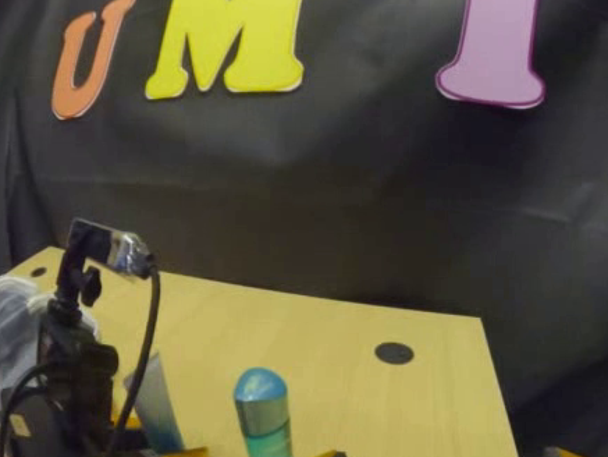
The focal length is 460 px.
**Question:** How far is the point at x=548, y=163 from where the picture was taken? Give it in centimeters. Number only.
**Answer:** 64.5

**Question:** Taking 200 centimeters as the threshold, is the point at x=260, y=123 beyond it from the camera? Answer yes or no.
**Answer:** No.

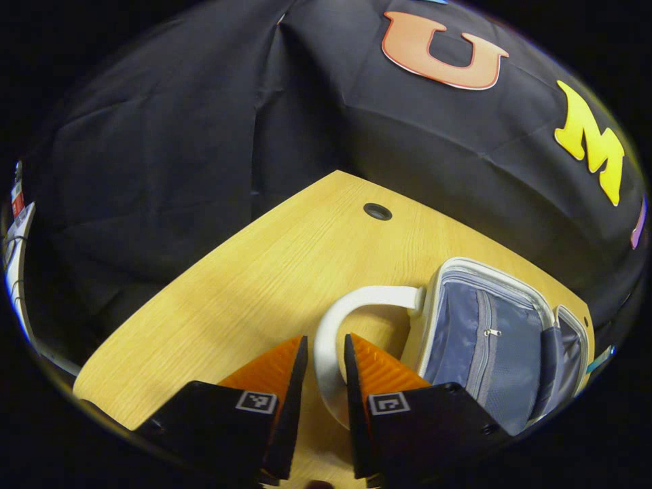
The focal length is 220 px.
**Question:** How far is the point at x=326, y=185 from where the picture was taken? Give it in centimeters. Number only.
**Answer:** 39.6

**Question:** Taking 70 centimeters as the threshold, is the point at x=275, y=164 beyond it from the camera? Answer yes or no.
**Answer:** No.

